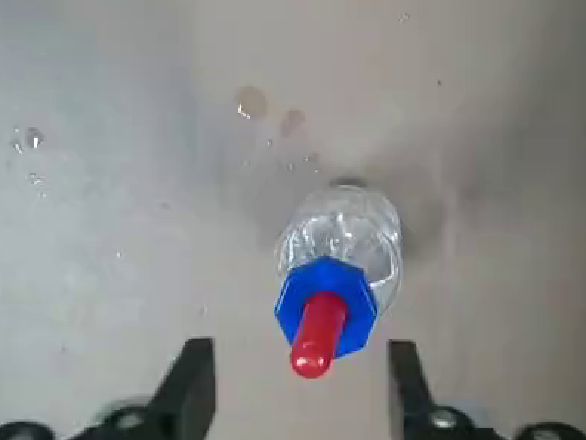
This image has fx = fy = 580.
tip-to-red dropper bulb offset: 0.2 inches to the right; 0.0 inches up; 1.5 inches forward
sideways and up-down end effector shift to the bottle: 0.4 inches to the right; 0.5 inches up
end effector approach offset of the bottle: 3.3 inches
